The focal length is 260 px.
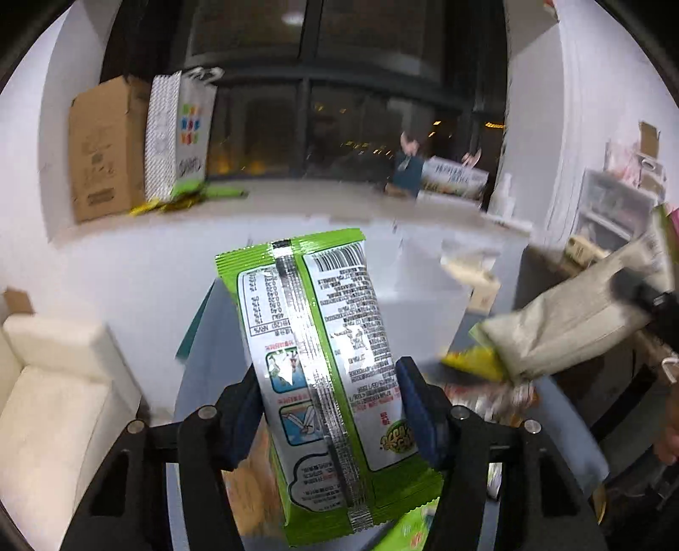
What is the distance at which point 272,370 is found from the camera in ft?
0.312

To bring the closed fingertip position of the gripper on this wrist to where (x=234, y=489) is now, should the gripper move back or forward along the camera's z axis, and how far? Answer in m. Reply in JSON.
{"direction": "forward", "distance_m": 0.025}

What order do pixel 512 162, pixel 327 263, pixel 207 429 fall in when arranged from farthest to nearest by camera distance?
pixel 512 162 → pixel 327 263 → pixel 207 429

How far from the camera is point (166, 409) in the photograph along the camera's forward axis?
729mm

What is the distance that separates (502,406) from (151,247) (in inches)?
26.12

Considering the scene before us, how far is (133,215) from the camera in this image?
0.483m

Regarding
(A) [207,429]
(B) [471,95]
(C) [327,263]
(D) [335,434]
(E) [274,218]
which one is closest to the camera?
(A) [207,429]

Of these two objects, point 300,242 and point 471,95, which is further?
point 471,95

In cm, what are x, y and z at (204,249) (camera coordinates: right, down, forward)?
(-26.7, -9.0, 48.2)

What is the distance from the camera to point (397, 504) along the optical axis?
83 mm

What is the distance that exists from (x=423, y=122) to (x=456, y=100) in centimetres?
20.8

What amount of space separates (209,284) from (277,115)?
2.361 ft

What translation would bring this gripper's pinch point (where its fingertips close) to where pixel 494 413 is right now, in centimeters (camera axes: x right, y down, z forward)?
(18.2, 10.2, 10.3)

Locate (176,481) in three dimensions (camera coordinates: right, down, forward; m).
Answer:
(-0.159, 0.189, 0.174)

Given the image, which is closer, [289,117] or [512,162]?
[512,162]

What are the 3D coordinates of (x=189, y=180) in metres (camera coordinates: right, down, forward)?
(-0.478, -0.373, 0.706)

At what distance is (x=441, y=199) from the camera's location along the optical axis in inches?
32.82

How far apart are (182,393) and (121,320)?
0.455 m

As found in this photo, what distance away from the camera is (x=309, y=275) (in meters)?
0.115

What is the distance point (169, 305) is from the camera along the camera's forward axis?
0.528 meters

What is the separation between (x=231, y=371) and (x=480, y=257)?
18.83 inches

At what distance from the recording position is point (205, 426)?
63 millimetres

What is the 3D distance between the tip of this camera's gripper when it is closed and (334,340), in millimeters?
33

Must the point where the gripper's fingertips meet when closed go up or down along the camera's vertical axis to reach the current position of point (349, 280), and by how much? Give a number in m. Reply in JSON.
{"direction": "up", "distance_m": 0.040}

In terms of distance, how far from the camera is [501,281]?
0.680 meters

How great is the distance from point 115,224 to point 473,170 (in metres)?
1.127

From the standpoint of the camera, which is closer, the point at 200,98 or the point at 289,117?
the point at 200,98
